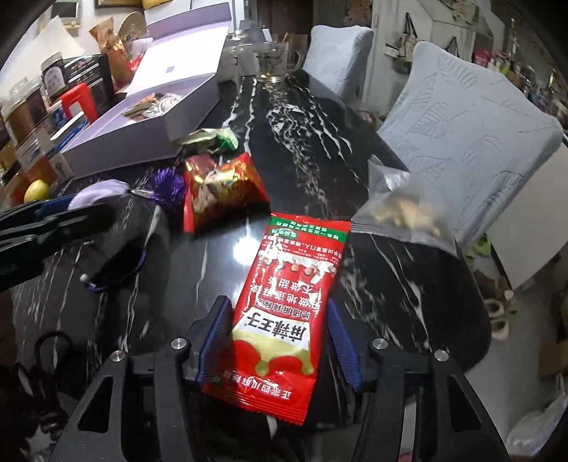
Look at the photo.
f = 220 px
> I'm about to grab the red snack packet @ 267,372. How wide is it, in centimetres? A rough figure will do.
About 5 cm.
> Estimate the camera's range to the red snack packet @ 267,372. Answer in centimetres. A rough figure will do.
About 10 cm.
